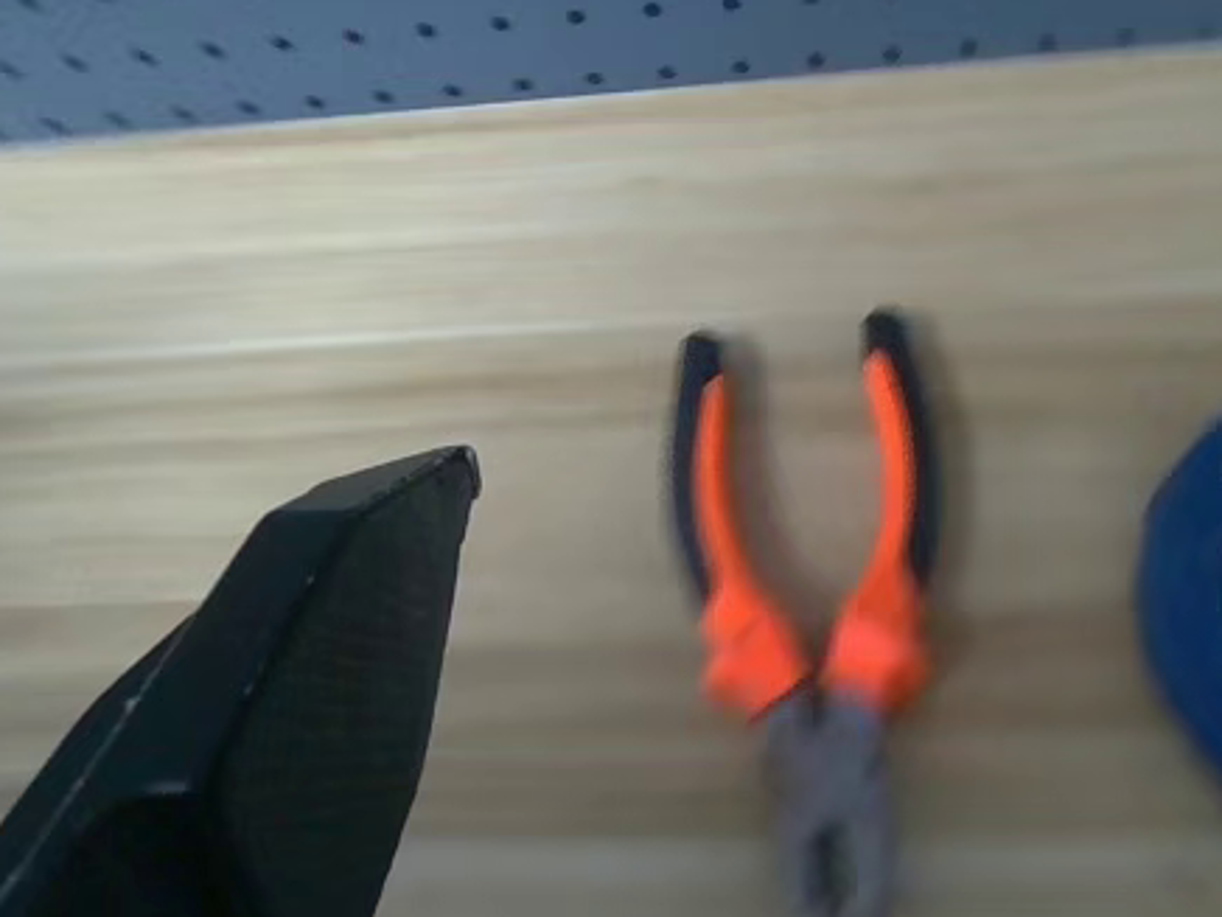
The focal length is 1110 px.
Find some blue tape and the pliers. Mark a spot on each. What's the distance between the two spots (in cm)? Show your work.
Blue tape: pixel (1195, 511), depth ≈ 24.7 cm
Pliers: pixel (819, 722), depth ≈ 22.8 cm
Offset across the image ≈ 9.4 cm
Depth offset = 24.7 - 22.8 = 1.9 cm
Straight-line distance = sqrt(offset across the image^2 + depth offset^2) = sqrt(9.4^2 + 1.9^2) = 9.6 cm
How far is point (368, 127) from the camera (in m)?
0.356
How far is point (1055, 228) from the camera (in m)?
0.303
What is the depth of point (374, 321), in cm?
30.9
